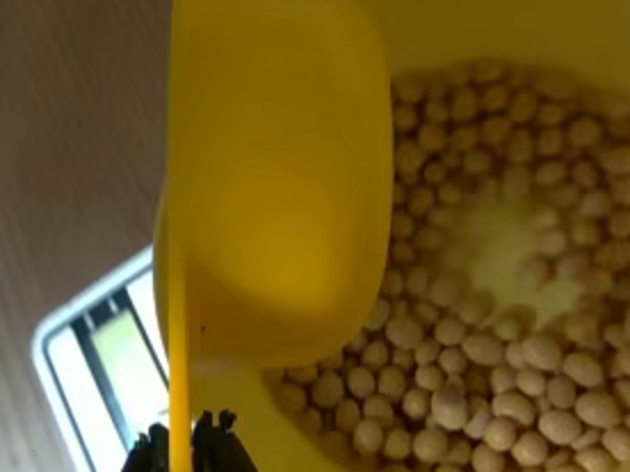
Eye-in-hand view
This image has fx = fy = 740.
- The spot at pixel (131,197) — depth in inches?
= 9.8
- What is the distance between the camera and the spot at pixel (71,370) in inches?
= 8.9
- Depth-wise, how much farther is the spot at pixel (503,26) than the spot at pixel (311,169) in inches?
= 2.5
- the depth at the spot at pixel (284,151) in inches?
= 4.0
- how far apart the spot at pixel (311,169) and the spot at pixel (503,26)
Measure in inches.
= 3.2
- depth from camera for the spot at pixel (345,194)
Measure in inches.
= 4.2
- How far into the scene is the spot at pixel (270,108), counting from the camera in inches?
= 4.0
